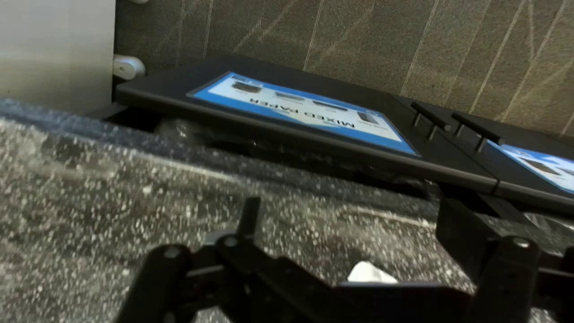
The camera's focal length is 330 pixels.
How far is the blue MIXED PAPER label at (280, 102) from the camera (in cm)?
46.6
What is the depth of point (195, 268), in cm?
10.9
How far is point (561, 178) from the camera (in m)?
0.471
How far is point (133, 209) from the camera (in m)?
0.217
